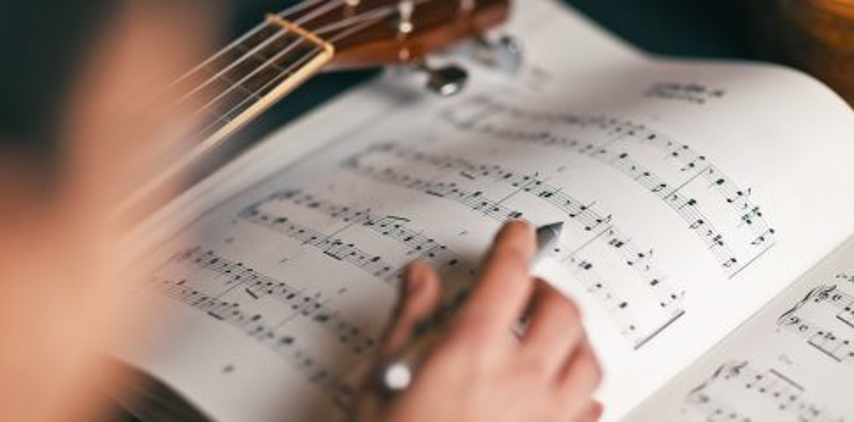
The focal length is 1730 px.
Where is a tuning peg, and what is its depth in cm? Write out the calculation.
Position in the image: (445, 78)
Endpoints: (415, 67), (464, 83)
Apparent span = √((464 − 415)² + (83 − 67)²) = 52 px
True span ≈ 2.2 cm
Depth = focal length × true span ÷ apparent span = 1730 × 2.2 ÷ 52 = 73.2 cm
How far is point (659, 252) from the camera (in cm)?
62.9
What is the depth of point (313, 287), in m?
0.624
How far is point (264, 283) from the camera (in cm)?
63.2
